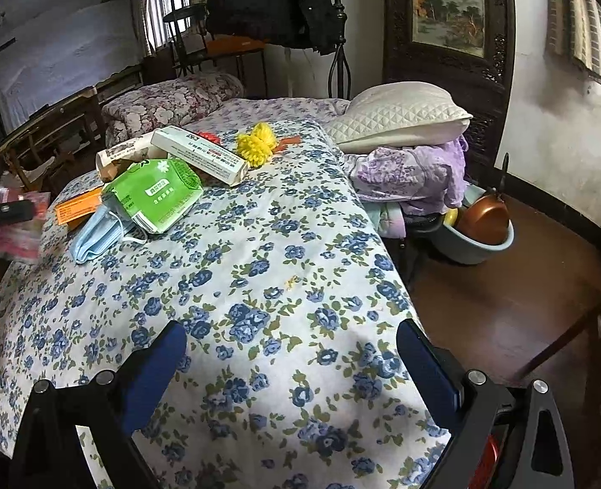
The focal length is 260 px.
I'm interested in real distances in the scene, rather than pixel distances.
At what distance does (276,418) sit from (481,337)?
0.759m

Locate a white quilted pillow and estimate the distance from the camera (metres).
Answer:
[397, 112], 0.475 metres

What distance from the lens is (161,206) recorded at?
204 millimetres

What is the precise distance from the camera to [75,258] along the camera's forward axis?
7.06 inches

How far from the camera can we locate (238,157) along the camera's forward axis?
261mm

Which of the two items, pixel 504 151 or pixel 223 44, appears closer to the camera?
pixel 504 151

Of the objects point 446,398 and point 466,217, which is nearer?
point 446,398

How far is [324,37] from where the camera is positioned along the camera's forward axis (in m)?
0.899

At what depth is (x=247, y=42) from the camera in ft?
4.113

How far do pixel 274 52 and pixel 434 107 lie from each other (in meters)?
1.415

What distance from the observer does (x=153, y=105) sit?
102.5 cm

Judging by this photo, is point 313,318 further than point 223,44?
No

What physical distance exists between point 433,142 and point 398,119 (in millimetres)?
90

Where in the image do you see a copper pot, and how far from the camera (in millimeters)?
(483, 223), 687 millimeters

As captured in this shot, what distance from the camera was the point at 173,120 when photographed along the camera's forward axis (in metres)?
1.117

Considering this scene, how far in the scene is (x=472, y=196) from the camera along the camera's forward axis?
2.498ft

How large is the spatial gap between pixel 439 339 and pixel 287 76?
1.579 m

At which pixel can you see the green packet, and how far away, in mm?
(155, 193), 201 mm

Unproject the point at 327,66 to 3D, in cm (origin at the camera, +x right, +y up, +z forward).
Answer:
(16.2, 101.7, 124.7)

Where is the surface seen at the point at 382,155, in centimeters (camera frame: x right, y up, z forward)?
(16.4, 17.7, 48.4)
